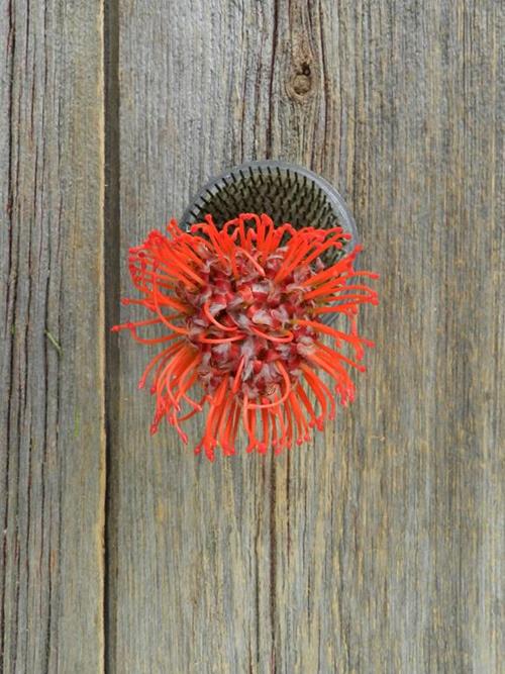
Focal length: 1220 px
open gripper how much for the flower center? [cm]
5.6 cm.
